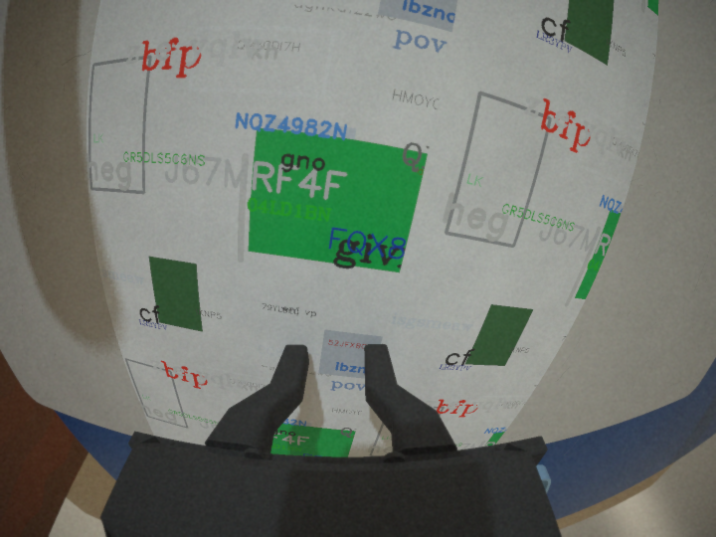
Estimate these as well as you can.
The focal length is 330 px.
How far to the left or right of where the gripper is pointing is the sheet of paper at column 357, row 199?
0.8cm to the right.

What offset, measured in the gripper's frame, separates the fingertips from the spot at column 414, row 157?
2.5cm to the right, 7.2cm up, 0.5cm forward.

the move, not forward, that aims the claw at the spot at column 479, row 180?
4.7cm to the right, 6.5cm up.

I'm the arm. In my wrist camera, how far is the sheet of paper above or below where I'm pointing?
5.8cm up.

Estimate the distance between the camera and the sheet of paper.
10.0cm.

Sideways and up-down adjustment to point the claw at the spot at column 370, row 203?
1.2cm to the right, 5.7cm up.

